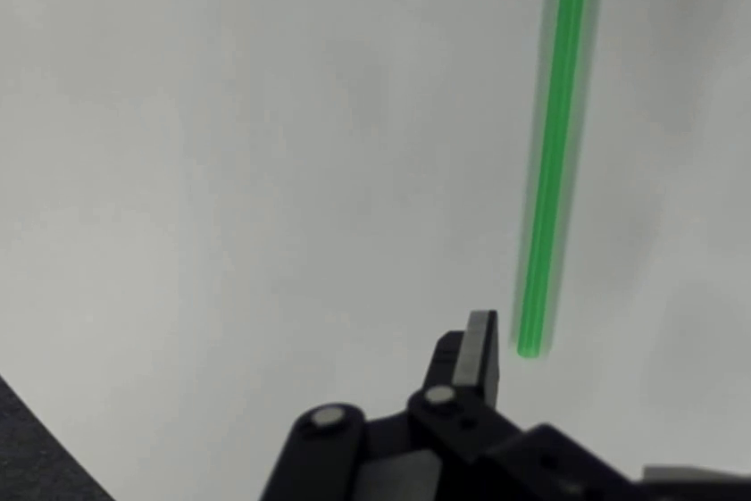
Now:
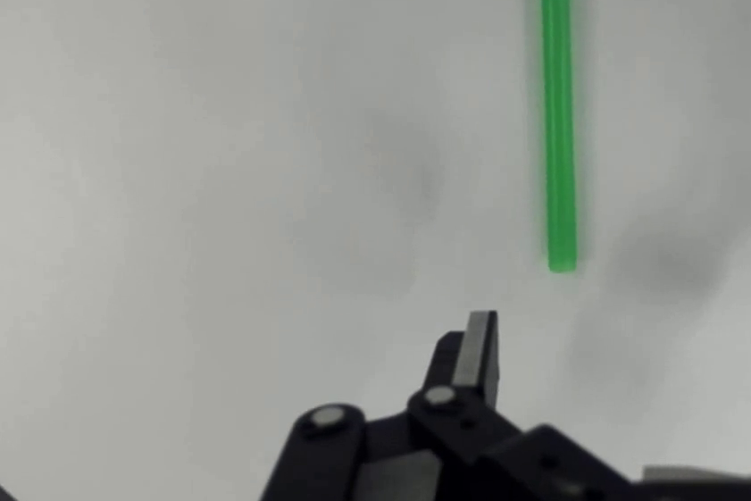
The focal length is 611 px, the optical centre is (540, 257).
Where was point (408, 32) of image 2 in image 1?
[433, 210]
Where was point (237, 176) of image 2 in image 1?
[320, 319]
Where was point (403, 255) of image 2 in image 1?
hidden
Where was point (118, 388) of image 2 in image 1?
[245, 474]
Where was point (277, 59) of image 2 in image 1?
[341, 236]
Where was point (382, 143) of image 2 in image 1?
[422, 289]
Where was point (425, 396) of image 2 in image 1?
on the gripper
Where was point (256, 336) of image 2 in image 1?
hidden
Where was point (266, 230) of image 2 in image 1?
[343, 356]
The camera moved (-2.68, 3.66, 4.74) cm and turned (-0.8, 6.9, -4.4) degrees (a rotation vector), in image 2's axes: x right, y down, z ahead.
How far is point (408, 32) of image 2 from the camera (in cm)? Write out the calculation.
Same point in image 1: (433, 210)
Lens distortion: small
Corrected for the turn = (433, 210) rotated by (0.8, -6.9, 4.4) degrees = (359, 189)
Parallax in y = 189 - 32 = 157 px
Pixels from centre = 189 - 257 = -68 px
Depth = (focal length * move down - pixels from centre * move ahead) / parallax = (611 * 3.66 - (-68) * 4.74) / 157 = (2236.26 - (-322.32)) / 157 = 2558.58 / 157 = 16.3 cm
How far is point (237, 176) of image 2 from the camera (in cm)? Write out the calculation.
Same point in image 1: (320, 319)
Lens distortion: small
Corrected for the turn = (320, 319) rotated by (0.8, -6.9, 4.4) degrees = (229, 293)
Parallax in y = 293 - 176 = 117 px
Pixels from centre = 293 - 257 = 36 px
Depth = (focal length * move down - pixels from centre * move ahead) / parallax = (611 * 3.66 - 36 * 4.74) / 117 = (2236.26 - 170.64) / 117 = 2065.62 / 117 = 17.7 cm
